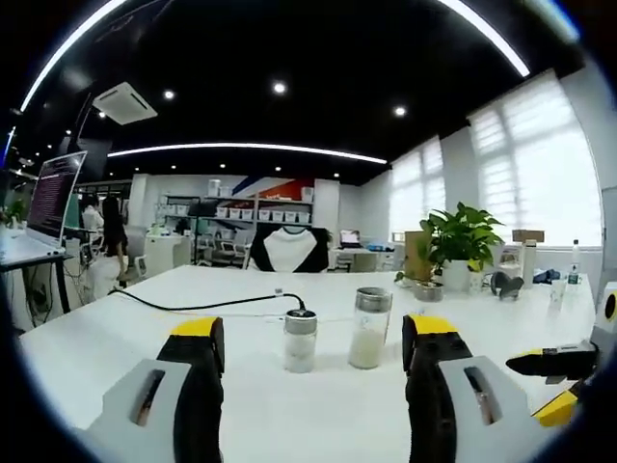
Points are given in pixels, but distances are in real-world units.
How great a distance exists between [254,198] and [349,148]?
2.580m

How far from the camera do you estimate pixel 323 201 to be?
17.126ft

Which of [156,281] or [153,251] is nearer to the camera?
[156,281]

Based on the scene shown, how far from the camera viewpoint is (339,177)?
5.396 metres

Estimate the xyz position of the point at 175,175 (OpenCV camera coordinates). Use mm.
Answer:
(-3813, -1491, 4466)

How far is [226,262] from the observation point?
4.191m

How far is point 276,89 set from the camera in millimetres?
1932

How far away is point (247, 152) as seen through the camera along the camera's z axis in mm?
4443

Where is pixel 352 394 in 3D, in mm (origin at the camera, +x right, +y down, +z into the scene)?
(47, 207, 188)

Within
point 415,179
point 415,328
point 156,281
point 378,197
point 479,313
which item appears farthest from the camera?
point 378,197

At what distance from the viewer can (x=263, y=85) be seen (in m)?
2.178

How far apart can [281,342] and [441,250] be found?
697 millimetres

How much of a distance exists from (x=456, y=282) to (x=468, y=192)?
7.100 feet

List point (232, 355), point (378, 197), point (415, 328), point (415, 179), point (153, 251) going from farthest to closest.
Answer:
1. point (378, 197)
2. point (415, 179)
3. point (153, 251)
4. point (232, 355)
5. point (415, 328)

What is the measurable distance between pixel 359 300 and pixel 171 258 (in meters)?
3.539

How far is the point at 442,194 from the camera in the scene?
2595 millimetres

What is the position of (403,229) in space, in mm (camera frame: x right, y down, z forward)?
(1684, -7, 3602)

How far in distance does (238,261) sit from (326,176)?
3140 millimetres

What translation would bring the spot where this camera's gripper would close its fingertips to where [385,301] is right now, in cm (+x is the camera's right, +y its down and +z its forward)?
(9.8, 4.7, 12.8)

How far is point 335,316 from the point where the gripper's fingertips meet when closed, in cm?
38.5

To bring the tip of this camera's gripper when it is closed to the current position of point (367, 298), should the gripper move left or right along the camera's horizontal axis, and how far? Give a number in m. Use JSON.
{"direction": "right", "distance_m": 0.074}

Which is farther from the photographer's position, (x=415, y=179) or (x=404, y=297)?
(x=415, y=179)

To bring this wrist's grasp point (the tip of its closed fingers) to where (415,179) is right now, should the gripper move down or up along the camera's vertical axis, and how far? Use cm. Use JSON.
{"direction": "up", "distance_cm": 94.1}

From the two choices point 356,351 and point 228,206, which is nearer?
point 356,351

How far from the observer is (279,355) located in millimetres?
278

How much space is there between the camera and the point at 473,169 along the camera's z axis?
1.948m

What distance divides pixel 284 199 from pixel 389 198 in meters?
2.540
